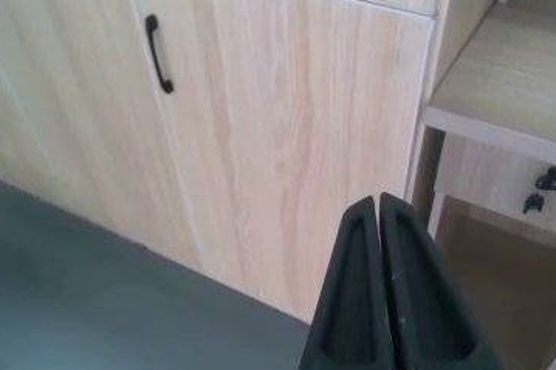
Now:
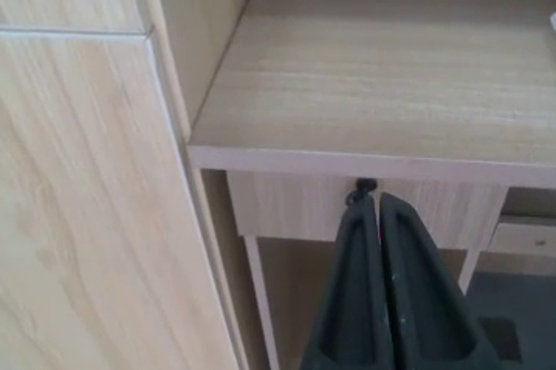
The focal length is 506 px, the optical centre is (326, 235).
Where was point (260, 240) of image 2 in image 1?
[447, 199]
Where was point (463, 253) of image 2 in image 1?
out of view
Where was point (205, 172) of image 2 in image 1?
[428, 130]
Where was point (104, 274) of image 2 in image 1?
[317, 193]
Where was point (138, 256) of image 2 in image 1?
[350, 185]
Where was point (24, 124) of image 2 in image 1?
[316, 63]
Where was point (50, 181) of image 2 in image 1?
[313, 109]
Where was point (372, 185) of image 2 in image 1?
out of view
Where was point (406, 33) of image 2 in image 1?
out of view
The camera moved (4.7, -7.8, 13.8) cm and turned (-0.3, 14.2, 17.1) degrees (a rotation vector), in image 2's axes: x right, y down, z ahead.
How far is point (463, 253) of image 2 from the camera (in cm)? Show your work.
In image 1: out of view, so can't triangulate
Depth by eye ≈ 56.4 cm
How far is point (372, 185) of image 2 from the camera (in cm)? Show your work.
In image 1: out of view, so can't triangulate
Depth by eye ≈ 48.0 cm
